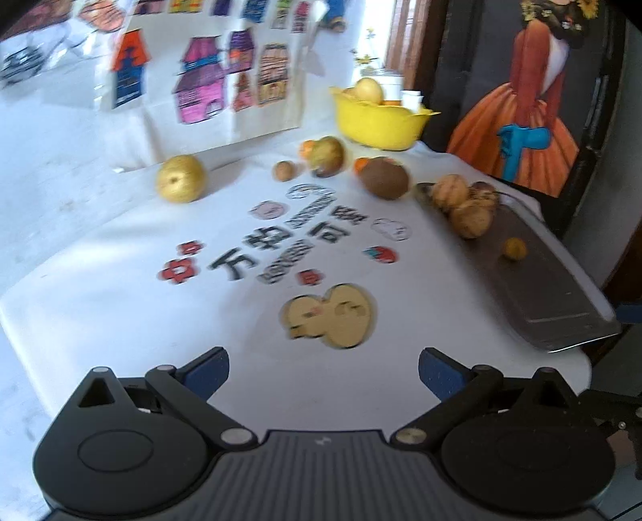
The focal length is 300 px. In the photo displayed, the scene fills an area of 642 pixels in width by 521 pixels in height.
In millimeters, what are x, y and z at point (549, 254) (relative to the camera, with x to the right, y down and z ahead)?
(306, -32, 317)

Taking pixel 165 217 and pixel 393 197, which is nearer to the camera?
pixel 165 217

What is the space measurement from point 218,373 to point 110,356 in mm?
96

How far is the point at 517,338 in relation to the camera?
0.682 feet

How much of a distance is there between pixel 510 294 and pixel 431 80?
736 mm

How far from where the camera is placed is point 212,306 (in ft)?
0.649

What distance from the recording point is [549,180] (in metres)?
0.879

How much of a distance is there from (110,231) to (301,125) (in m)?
0.404

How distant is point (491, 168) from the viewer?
866 millimetres

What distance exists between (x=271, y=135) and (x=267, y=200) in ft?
0.639

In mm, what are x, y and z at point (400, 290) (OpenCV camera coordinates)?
(63, 11, 239)

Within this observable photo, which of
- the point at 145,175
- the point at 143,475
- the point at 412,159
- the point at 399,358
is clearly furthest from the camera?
the point at 412,159

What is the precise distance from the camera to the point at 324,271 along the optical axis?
24.3cm

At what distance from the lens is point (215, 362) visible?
120 millimetres

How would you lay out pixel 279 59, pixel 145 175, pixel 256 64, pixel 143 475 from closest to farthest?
pixel 143 475
pixel 145 175
pixel 256 64
pixel 279 59

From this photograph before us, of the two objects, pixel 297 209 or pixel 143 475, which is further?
pixel 297 209

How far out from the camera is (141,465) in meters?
0.040

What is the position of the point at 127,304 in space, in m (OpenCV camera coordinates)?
(-0.143, 0.020, 0.183)

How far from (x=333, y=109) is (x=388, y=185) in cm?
34.6

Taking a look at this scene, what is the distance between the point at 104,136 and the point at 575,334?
1.601 ft

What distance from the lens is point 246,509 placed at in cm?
3.5

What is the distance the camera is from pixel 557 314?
23.4 centimetres

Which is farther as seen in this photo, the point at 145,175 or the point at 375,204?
the point at 375,204
